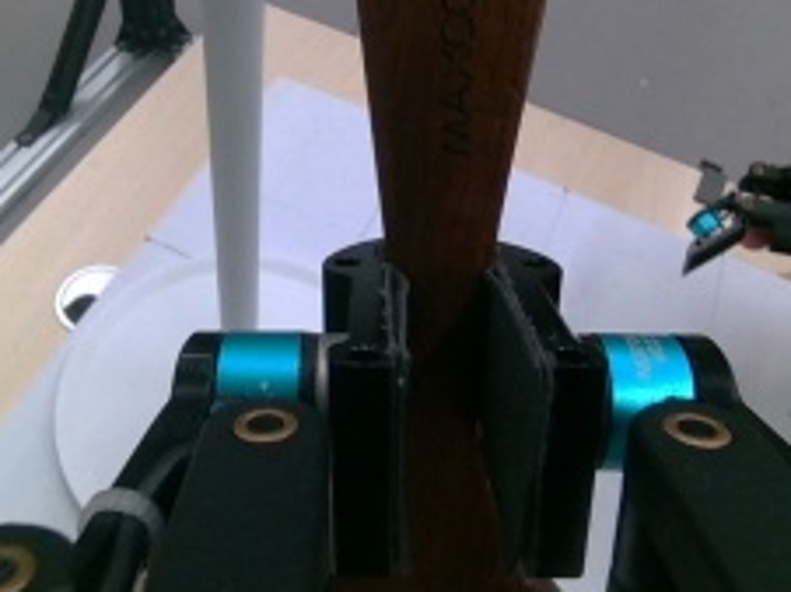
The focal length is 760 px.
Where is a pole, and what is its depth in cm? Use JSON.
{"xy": [236, 75], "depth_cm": 23.3}
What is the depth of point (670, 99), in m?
1.684
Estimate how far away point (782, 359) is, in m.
0.534
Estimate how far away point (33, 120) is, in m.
1.358
